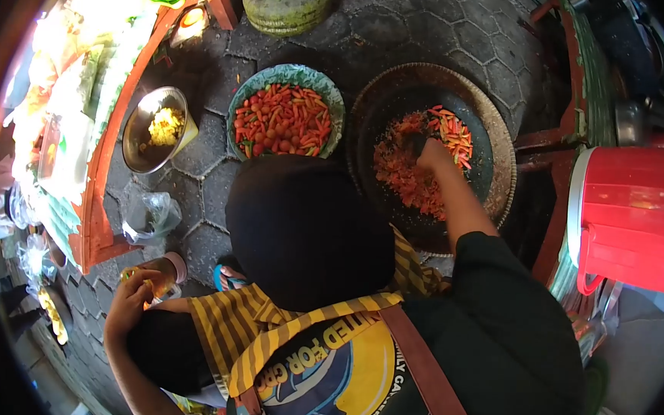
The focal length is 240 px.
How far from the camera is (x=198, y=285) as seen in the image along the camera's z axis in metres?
0.64

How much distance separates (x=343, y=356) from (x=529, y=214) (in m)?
0.94

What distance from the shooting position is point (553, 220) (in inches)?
16.19

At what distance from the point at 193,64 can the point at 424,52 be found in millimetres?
768

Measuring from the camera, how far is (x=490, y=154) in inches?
21.94

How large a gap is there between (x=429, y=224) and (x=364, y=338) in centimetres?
45.9

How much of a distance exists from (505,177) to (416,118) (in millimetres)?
393

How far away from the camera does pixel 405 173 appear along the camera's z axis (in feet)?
1.91

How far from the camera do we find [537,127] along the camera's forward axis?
0.67 m

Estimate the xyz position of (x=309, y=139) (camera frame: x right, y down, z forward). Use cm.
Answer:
(-5.8, -16.9, 57.3)

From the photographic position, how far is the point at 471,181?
1.952ft

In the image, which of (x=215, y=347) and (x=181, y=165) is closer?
(x=215, y=347)

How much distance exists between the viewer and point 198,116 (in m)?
0.59

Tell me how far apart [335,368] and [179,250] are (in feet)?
2.15

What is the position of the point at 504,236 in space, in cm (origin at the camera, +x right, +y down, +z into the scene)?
(70.1, 11.9, 76.6)

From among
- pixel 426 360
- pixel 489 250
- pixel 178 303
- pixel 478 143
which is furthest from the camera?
pixel 478 143

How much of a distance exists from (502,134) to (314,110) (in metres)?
0.62

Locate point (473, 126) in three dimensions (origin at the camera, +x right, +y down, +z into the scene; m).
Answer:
(0.395, -0.229, 0.548)

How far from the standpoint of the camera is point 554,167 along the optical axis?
46.4 cm

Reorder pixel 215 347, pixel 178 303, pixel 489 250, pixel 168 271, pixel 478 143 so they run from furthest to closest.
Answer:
pixel 478 143, pixel 168 271, pixel 178 303, pixel 215 347, pixel 489 250

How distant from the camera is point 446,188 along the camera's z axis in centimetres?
39.5

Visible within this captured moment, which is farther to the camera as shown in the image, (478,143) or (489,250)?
(478,143)

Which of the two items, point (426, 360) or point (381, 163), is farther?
point (381, 163)
